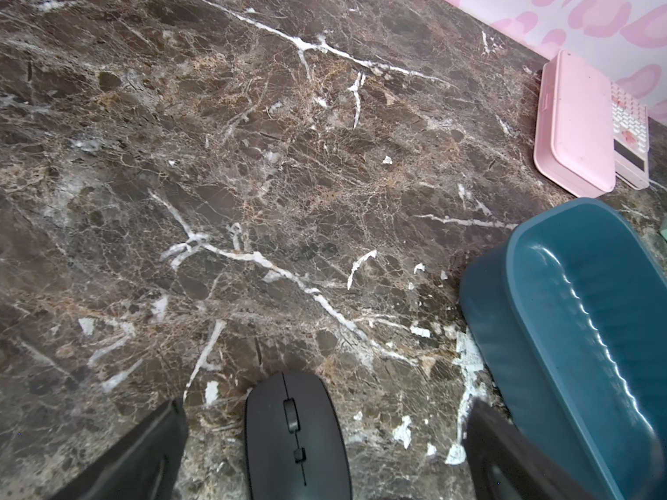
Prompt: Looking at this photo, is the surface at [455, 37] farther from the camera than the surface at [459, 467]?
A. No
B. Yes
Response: B

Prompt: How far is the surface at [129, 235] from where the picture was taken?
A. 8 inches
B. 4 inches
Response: A

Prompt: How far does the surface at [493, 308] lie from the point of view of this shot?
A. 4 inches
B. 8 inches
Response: B

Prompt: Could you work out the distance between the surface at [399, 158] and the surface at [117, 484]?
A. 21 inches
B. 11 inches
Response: B

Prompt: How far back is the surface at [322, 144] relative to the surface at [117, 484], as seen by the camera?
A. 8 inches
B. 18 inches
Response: A

